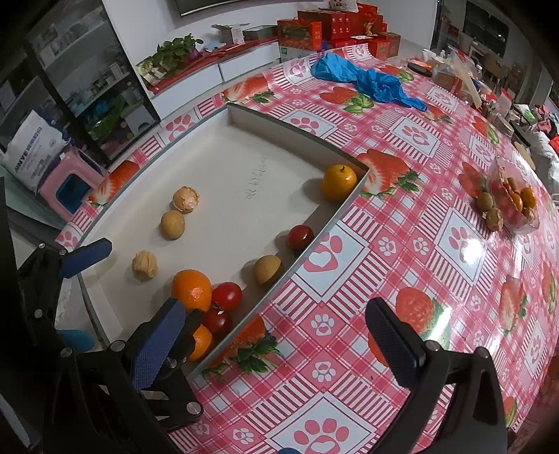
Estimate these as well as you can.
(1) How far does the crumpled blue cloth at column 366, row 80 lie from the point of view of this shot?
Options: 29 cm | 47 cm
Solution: 29 cm
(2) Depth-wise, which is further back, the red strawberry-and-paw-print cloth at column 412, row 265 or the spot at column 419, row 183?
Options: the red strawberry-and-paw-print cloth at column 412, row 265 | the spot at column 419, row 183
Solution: the spot at column 419, row 183
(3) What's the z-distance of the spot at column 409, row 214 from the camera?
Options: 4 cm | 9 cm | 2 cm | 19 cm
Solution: 19 cm
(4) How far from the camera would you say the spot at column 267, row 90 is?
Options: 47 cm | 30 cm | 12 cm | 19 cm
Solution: 30 cm
